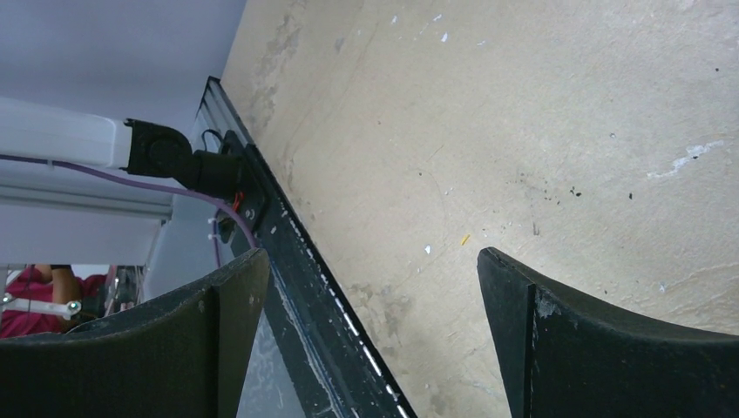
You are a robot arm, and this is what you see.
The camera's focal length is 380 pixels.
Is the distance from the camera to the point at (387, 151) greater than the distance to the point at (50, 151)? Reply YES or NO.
NO
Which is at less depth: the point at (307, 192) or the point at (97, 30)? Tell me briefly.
Pretty sure it's the point at (307, 192).
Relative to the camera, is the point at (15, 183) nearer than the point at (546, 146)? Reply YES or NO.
NO
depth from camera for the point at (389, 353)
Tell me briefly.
Somewhere near 29.9 centimetres.
